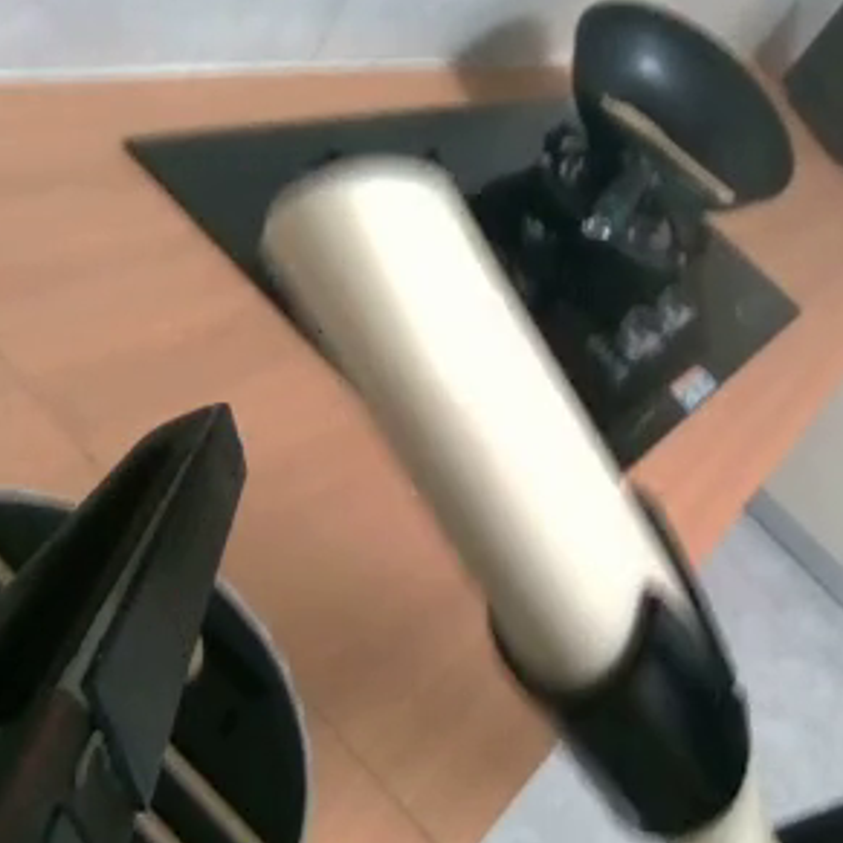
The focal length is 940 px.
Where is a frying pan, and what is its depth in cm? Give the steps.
Location: (653, 68)
Edge pixels: (577, 39), (790, 169)
Size in the image = √((790 - 577)² + (169 - 39)²) = 250 px
Real size ≈ 27.9 cm
Depth = focal length × real size / size in the image = 940 × 27.9 / 250 = 104.9 cm
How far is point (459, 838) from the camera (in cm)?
48.8
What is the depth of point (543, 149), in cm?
92.4
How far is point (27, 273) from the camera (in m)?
0.556
